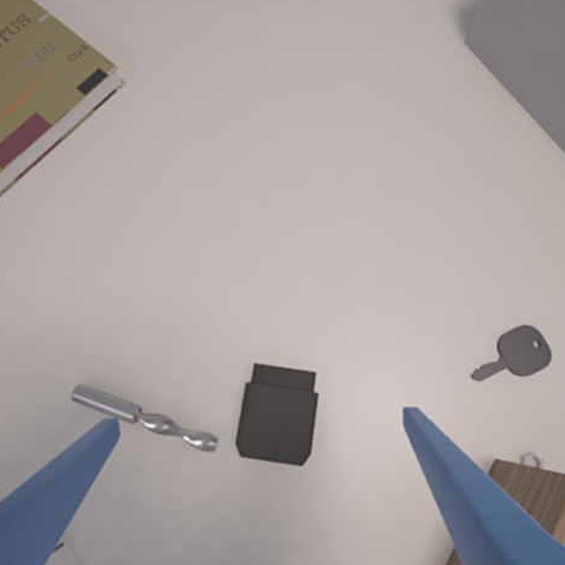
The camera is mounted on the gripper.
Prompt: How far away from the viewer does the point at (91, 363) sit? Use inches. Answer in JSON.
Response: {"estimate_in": 10.4}

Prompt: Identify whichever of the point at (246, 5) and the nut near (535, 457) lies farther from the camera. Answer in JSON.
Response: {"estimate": "point at (246, 5)"}

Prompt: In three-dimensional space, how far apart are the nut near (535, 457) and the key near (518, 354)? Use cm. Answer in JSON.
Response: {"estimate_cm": 5.3}

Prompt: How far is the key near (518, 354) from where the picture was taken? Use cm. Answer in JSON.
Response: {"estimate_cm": 25.5}

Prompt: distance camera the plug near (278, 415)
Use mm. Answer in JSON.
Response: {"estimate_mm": 243}

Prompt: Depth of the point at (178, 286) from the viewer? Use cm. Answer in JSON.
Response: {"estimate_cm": 27.5}

